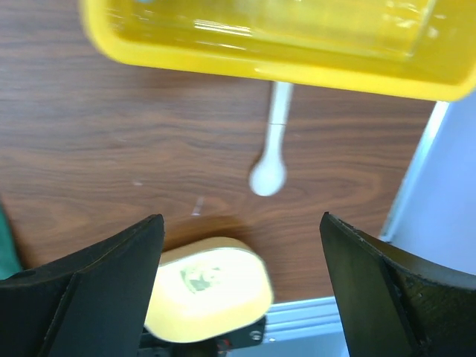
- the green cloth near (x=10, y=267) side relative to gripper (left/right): left
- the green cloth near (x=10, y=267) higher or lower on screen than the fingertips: lower
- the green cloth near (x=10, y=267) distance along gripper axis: 3.0 centimeters
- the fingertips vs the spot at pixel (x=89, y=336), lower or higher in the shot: higher
